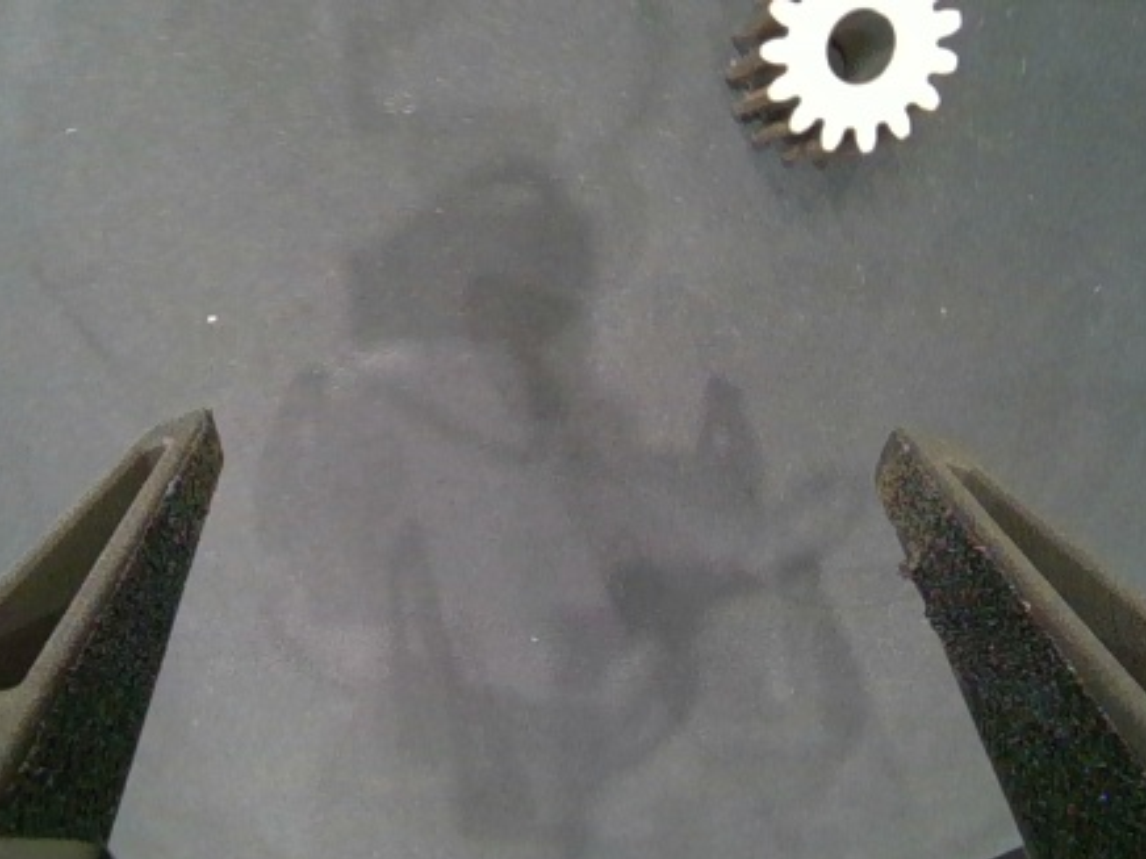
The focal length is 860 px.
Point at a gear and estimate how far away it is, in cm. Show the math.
Pixel: (842, 56)
Edge pixels: (729, 82), (929, 82)
Size in pixels = 929 − 729 = 200 px
Actual size ≈ 4.2 cm
Depth = focal length × actual size ÷ size in pixels = 860 × 4.2 ÷ 200 = 18.1 cm
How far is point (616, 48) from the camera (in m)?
0.199
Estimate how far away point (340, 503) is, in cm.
22.8
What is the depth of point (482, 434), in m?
0.224
